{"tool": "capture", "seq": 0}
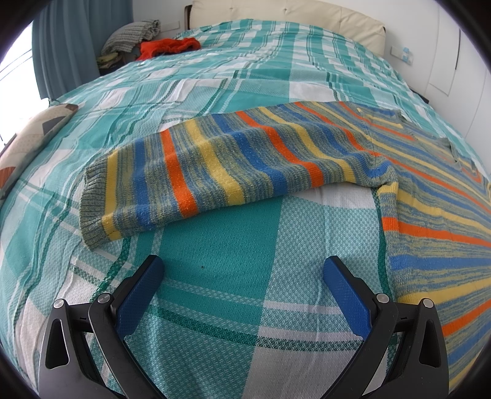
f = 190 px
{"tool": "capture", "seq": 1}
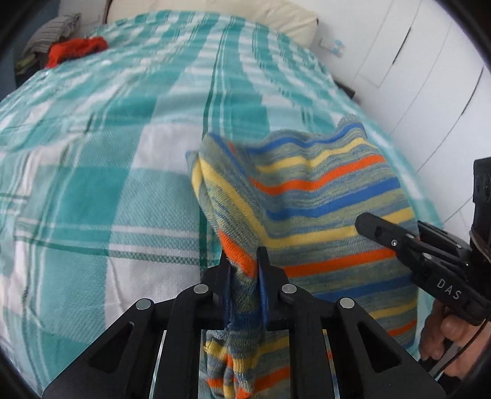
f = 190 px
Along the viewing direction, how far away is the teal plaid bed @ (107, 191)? 5.4 inches
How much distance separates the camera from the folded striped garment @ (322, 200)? 6.6 inches
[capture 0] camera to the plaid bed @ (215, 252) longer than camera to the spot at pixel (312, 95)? No
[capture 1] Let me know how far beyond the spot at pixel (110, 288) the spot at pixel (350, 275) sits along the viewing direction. 1.1 inches
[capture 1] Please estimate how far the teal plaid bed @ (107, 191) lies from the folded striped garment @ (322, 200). 7.8 inches
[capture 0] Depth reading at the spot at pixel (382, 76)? 24.3 inches
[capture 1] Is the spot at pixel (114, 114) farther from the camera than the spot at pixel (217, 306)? Yes
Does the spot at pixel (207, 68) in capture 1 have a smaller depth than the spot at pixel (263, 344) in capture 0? No
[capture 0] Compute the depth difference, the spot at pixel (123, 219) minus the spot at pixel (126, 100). -4.8 inches
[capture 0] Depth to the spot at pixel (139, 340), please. 2.5 inches
